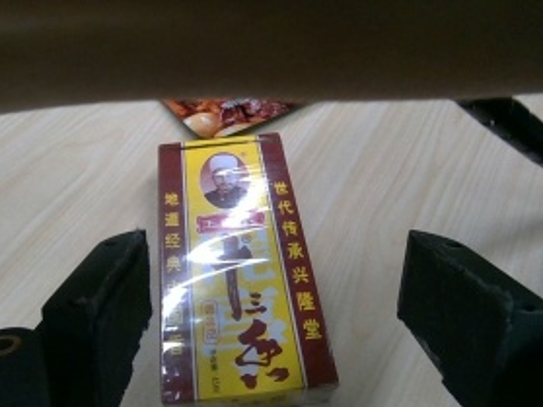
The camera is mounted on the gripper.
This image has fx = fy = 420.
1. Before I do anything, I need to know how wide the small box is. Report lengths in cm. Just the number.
5.6
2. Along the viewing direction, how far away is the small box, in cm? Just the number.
15.8
